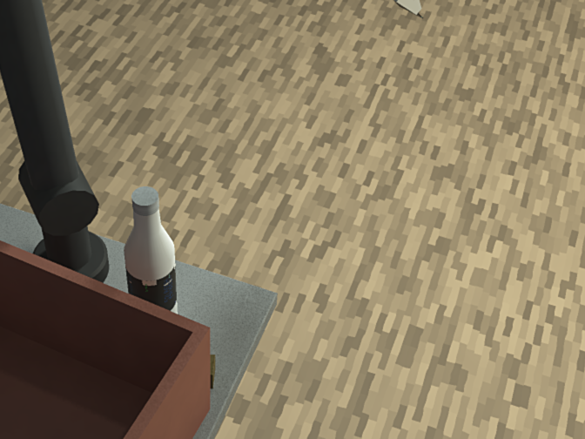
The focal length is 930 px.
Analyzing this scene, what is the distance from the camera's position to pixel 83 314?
107.9 centimetres

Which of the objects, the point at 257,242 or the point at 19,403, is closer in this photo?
the point at 19,403

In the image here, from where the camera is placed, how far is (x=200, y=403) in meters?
1.084

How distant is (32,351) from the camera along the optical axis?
1.170 meters

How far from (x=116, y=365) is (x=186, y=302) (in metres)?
0.146

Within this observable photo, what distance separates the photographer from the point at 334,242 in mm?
2232

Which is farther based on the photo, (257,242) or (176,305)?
(257,242)

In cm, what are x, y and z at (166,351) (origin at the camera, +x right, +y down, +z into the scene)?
(-14.3, 15.0, 105.6)

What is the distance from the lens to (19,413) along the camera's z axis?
1111 mm

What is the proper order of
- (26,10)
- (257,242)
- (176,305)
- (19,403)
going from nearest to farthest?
1. (26,10)
2. (19,403)
3. (176,305)
4. (257,242)

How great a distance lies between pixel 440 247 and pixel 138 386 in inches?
48.68

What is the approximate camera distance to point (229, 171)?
2.371 m

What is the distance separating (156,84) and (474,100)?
2.940ft

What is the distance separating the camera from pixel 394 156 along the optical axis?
8.032ft

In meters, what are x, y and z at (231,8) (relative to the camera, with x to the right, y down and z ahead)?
(-0.188, -0.646, 2.841)

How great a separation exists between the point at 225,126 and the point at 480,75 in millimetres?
780

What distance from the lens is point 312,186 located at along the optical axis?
7.720 ft

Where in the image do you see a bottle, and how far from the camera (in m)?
[150, 253], 1.089 m
